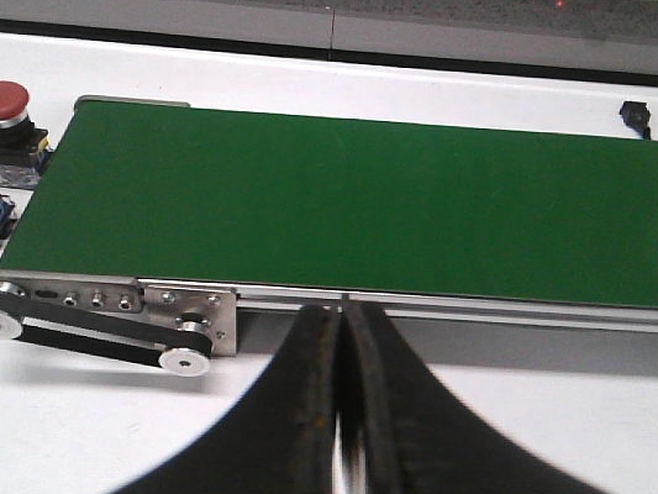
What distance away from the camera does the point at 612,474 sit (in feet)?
1.150

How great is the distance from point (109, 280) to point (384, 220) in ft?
0.523

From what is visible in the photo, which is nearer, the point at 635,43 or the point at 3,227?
the point at 3,227

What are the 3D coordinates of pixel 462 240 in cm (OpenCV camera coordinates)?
(8.0, -0.4, 36.1)

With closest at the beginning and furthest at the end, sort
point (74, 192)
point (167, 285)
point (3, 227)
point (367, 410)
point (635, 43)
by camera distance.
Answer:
point (367, 410) < point (167, 285) < point (74, 192) < point (3, 227) < point (635, 43)

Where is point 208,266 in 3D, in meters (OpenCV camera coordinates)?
(-0.067, 0.010, 0.336)

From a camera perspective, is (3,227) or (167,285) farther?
(3,227)

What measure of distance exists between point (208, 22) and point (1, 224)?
0.277m

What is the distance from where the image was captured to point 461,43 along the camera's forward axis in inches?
22.78

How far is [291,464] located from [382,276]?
27.6 cm

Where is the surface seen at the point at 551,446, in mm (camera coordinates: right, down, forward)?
(128, 114, 359)

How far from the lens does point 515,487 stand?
6.4 cm

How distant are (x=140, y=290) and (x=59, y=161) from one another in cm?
11.5

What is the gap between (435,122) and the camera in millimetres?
543

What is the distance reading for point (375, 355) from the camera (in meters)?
0.097

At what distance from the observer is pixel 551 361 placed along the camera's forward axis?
39.6 cm

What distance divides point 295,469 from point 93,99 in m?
0.407

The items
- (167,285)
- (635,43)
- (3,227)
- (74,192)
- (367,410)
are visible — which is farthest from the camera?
(635,43)

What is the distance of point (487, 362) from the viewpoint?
15.44 inches

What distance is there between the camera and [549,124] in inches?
21.78

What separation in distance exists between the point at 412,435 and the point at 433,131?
1.223ft

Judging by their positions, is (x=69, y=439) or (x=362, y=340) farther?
(x=69, y=439)

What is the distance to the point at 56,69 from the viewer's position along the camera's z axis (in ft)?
1.799
